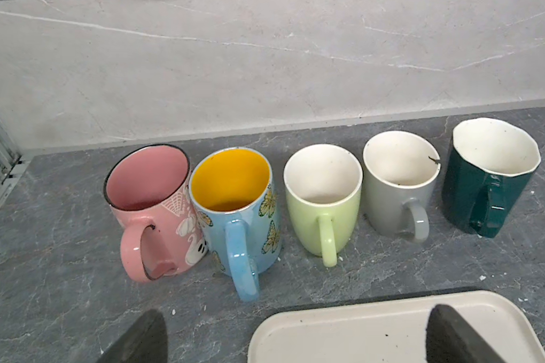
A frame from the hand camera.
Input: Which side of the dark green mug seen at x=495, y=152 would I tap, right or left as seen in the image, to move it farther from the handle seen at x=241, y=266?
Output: Left
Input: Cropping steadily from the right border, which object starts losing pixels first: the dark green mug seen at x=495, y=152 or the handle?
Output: The dark green mug
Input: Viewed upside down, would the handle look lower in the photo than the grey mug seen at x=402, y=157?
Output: No
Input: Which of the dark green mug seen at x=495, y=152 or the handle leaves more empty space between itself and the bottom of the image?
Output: The dark green mug
